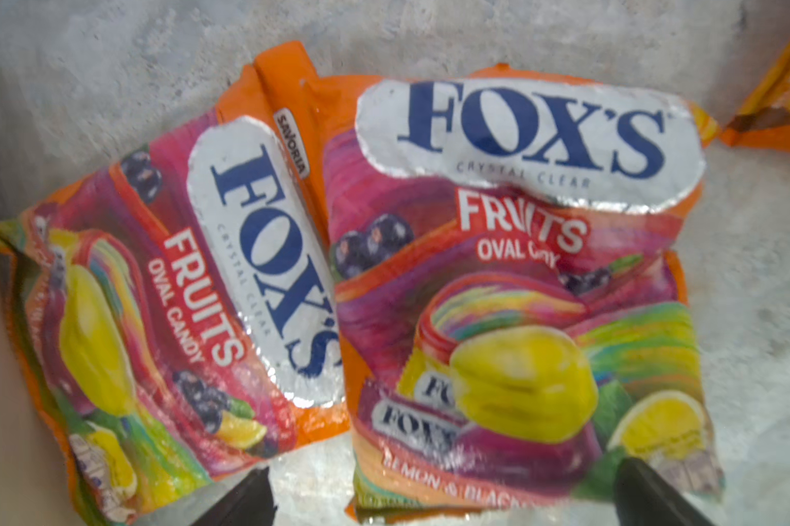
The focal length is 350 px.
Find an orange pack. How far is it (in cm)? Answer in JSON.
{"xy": [509, 188], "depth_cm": 10.3}
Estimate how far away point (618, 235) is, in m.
0.107
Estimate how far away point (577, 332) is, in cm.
11.2
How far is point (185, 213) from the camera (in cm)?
11.6
